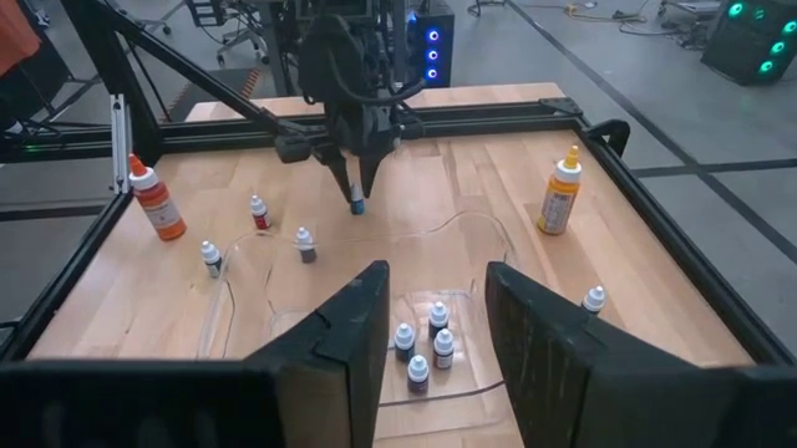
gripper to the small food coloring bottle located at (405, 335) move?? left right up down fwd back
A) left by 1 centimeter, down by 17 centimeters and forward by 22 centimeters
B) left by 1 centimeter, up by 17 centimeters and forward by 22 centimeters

A) left by 1 centimeter, down by 17 centimeters and forward by 22 centimeters

